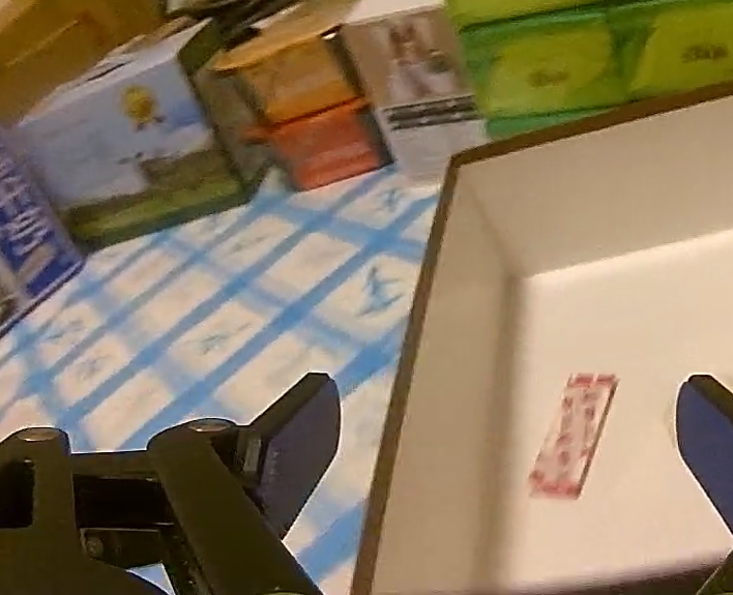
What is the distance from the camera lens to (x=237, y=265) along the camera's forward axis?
2.629 ft

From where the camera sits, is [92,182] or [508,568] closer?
[508,568]

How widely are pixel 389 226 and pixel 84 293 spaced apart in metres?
0.424

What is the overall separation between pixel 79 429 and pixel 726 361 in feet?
1.806

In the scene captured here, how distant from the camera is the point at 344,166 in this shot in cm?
85.1

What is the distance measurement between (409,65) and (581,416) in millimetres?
379

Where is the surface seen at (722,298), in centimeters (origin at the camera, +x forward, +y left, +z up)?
(47.2, -23.2, -0.4)

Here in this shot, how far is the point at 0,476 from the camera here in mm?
85

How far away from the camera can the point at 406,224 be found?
0.721 m

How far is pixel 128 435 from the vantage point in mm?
640

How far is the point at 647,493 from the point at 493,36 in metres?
0.375

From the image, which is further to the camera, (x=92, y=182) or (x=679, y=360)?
(x=92, y=182)

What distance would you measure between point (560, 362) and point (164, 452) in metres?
0.431

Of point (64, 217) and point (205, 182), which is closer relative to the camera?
point (205, 182)

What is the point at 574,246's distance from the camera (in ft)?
1.810

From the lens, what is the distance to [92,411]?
2.294ft

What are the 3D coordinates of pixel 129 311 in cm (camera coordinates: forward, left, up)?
(82.7, 26.1, -2.0)

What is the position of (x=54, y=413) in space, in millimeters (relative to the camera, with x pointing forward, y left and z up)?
(724, 313, -120)

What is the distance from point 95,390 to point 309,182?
33.6 cm

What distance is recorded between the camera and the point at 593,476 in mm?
416

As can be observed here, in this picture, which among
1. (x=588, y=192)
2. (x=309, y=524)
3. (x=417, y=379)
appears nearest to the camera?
(x=417, y=379)

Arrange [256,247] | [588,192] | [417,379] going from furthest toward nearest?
[256,247] > [588,192] > [417,379]

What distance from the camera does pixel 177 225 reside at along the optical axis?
96.0 centimetres
